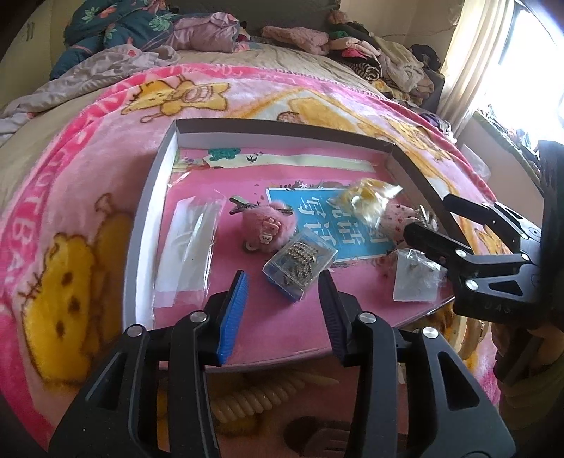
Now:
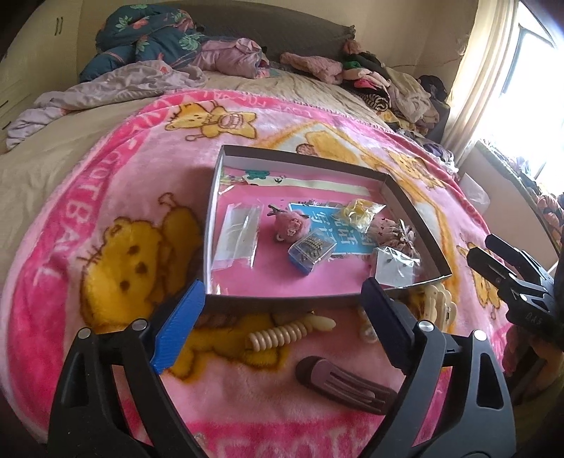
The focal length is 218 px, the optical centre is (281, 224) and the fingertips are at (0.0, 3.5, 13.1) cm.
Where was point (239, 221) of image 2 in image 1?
[188, 228]
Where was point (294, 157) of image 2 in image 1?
[273, 126]
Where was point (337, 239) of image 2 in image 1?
[336, 238]
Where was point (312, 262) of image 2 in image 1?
[300, 288]
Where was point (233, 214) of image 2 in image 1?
[184, 215]
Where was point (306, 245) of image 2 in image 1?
[290, 258]
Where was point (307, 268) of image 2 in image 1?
[293, 295]
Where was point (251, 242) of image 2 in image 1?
[202, 263]
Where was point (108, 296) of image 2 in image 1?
[46, 344]
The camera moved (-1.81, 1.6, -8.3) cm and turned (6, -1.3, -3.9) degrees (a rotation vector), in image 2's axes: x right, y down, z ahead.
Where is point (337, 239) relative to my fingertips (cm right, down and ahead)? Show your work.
Same point in image 1: (336, 238)
Lens distortion: small
With the camera's turn undone = (336, 238) rotated by (-6, 1.3, 3.9) degrees = (340, 265)
Parallax in y = 265 - 239 = 26 px
Pixels from centre = 265 - 224 = 41 px
Depth = (focal length * move down - pixels from centre * move ahead) / parallax = (218 * 1.6 - 41 * (-8.3)) / 26 = (348.8 - (-340.3)) / 26 = 689.1 / 26 = 26.5 cm
Right of the camera = (x - centre x) * depth / focal length = (337 - 281) * 26.5 / 218 = 6.8 cm
Down from the camera = (y - centre y) * depth / focal length = (239 - 224) * 26.5 / 218 = 1.8 cm
Offset = (right, down, depth) - fingertips = (6.8, 1.8, 26.5) - (0.0, 3.5, 13.1) = (6.8, -1.7, 13.4) cm
Would the fingertips close on that exact spot? no
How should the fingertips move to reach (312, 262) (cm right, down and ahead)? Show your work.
Same point in image 1: (300, 288)
Lens distortion: small
With the camera's turn undone = (300, 288) rotated by (-6, 1.3, 3.9) degrees = (300, 315)
Parallax in y = 315 - 262 = 53 px
Pixels from centre = 315 - 224 = 91 px
Depth = (focal length * move down - pixels from centre * move ahead) / parallax = (218 * 1.6 - 91 * (-8.3)) / 53 = (348.8 - (-755.3)) / 53 = 1104.1 / 53 = 20.8 cm
Right of the camera = (x - centre x) * depth / focal length = (312 - 281) * 20.8 / 218 = 3.0 cm
Down from the camera = (y - centre y) * depth / focal length = (262 - 224) * 20.8 / 218 = 3.6 cm
Offset = (right, down, depth) - fingertips = (3.0, 3.6, 20.8) - (0.0, 3.5, 13.1) = (3.0, 0.1, 7.7) cm
Would the fingertips close on that exact spot? no
